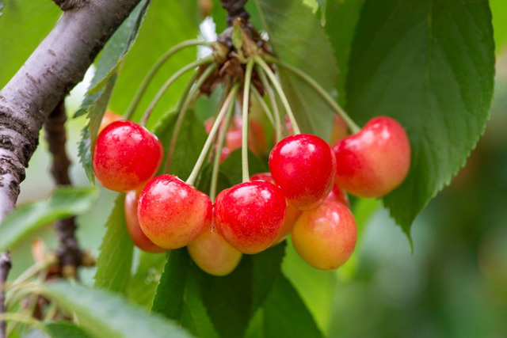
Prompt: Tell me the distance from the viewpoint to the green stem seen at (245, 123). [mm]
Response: 300 mm

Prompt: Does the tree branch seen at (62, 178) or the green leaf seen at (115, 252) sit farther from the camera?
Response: the tree branch

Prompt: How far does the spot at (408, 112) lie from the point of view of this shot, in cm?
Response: 34.9 cm

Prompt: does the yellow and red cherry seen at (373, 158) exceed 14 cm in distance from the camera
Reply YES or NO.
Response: YES

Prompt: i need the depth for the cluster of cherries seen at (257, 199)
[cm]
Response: 27.6 cm

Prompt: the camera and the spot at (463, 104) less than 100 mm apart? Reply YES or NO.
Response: NO

